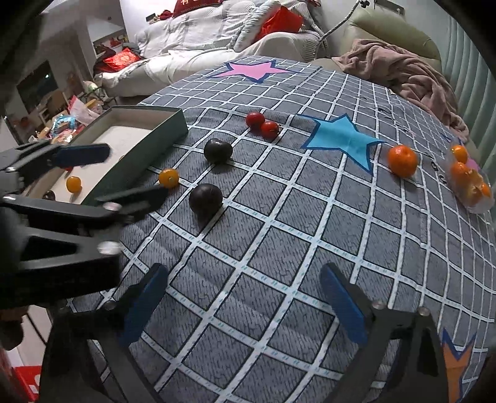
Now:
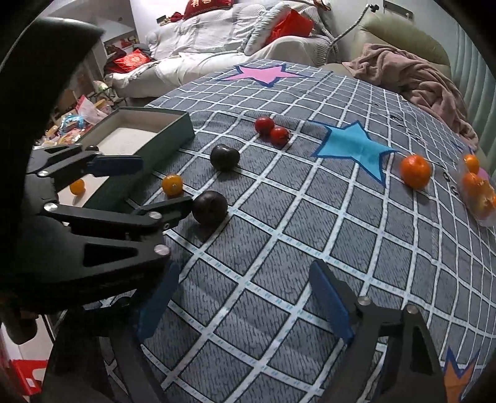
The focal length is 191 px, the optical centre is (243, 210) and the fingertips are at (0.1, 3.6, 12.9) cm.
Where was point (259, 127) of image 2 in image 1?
[250, 122]
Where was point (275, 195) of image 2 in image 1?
[267, 185]
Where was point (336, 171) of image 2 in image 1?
[324, 162]
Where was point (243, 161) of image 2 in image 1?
[236, 155]
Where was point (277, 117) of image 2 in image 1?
[268, 112]
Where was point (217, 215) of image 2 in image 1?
[212, 206]
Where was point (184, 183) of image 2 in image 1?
[180, 176]
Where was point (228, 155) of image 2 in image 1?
[221, 149]
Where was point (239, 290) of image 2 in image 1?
[236, 274]
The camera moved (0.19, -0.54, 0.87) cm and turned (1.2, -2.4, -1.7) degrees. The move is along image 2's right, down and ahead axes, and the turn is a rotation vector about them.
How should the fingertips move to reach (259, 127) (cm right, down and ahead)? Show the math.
Match in image 1: (250, 122)
Lens distortion: small
With the camera's turn undone = (250, 122) rotated by (-1.2, 2.4, 1.7) degrees = (260, 127)
Shift in x = 260 - 259 = 1 px, too small to triangulate
Depth by eye ≈ 20.3 cm
Right of the camera ≈ 1.9 cm
Down from the camera ≈ -9.5 cm
From the fingertips = (right, down, depth) - fingertips = (1.9, -9.5, 20.3) - (0.1, 3.6, 12.9) = (1.8, -13.1, 7.4) cm
Between the fingers? no
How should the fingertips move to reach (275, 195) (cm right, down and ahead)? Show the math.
Match in image 1: (267, 185)
Lens distortion: small
With the camera's turn undone = (267, 185) rotated by (-1.2, 2.4, 1.7) degrees = (276, 190)
Shift in y = 190 - 195 = -5 px, too small to triangulate
Depth by eye ≈ 15.7 cm
Right of the camera = (x - centre x) * depth / focal length = (275 - 243) * 15.7 / 191 = 2.6 cm
Down from the camera = (y - centre y) * depth / focal length = (195 - 210) * 15.7 / 191 = -1.2 cm
From the fingertips = (right, down, depth) - fingertips = (2.6, -1.2, 15.7) - (0.1, 3.6, 12.9) = (2.5, -4.8, 2.8) cm
Between the fingers? no
